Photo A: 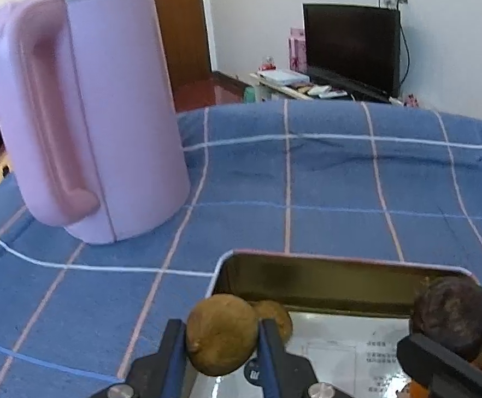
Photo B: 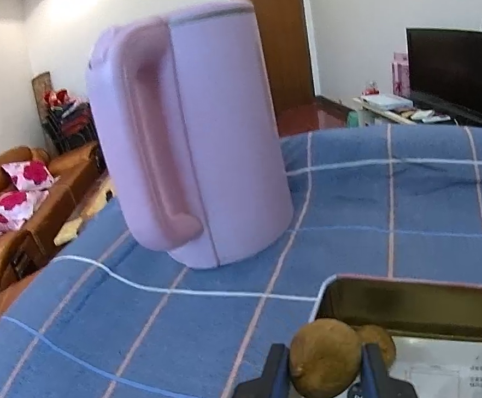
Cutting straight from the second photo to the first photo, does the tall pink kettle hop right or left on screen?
left
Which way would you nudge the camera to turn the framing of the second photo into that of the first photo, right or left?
right
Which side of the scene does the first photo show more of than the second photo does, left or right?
right
